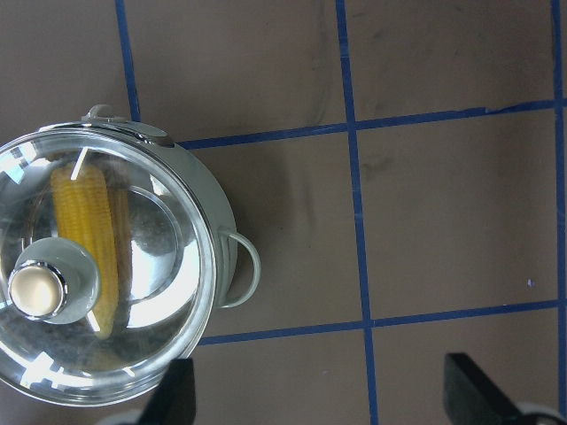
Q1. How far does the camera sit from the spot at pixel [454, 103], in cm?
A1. 46.5 centimeters

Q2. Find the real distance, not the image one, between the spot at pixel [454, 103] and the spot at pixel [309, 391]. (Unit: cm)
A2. 38.9 centimeters

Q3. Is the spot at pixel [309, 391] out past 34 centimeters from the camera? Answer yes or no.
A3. Yes

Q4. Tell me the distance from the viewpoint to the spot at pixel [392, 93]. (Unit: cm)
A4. 46.4 centimeters

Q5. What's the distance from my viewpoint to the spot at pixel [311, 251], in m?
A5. 0.489 meters

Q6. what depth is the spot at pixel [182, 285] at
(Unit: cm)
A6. 41.6 centimeters

